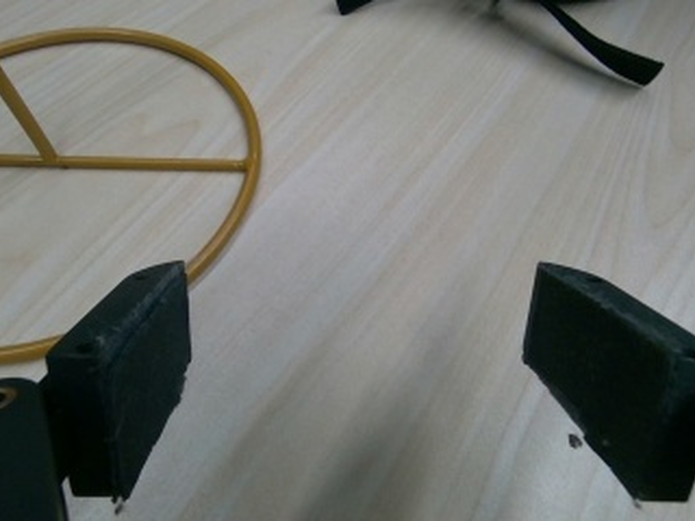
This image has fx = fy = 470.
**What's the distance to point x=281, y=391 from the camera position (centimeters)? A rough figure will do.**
14 cm.

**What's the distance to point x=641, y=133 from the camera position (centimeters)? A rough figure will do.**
20 cm.

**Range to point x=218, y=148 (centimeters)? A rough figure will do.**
18 cm.

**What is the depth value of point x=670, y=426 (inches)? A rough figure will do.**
3 in.

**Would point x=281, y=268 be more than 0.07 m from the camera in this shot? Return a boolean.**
True

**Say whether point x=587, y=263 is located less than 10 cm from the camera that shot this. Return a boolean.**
False

